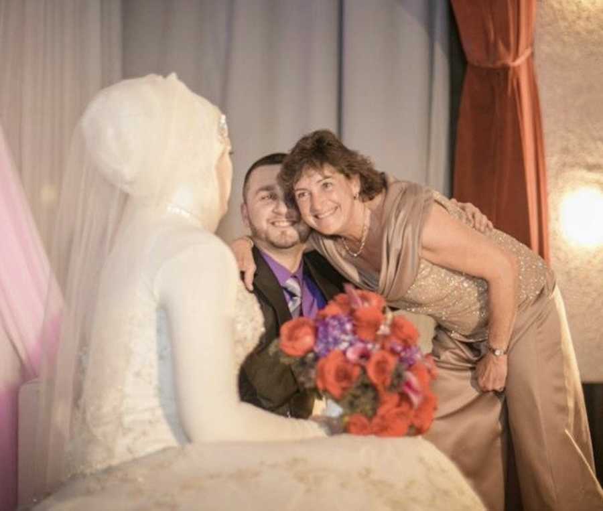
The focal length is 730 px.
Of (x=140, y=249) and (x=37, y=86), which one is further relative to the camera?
(x=37, y=86)

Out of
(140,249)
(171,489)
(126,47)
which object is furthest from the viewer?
(126,47)

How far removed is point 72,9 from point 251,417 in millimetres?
2351

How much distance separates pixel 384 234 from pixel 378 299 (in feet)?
2.42

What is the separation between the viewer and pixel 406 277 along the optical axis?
7.75ft

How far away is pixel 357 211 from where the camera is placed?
2455mm

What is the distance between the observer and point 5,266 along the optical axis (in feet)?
8.73

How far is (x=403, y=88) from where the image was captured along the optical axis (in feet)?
12.6

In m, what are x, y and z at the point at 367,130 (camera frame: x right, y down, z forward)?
(0.34, -0.65, 3.79)

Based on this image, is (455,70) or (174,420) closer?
(174,420)

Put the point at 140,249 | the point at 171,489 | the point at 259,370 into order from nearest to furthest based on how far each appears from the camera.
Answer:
the point at 171,489 → the point at 140,249 → the point at 259,370

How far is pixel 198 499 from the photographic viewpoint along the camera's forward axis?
136 cm

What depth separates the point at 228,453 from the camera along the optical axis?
146cm

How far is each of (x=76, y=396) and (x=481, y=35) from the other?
2562 millimetres

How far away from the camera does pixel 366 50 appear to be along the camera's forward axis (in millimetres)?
3766

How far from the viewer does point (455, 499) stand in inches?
58.8

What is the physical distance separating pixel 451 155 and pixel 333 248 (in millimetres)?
1526

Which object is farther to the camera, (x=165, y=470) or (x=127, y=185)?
(x=127, y=185)

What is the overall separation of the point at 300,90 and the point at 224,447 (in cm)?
268

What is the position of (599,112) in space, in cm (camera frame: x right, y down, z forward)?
(155, -75, 381)

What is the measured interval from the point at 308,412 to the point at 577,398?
3.25 ft

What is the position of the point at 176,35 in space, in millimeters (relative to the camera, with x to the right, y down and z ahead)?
(-647, -1141, 3775)

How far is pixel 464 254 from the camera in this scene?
2322 millimetres
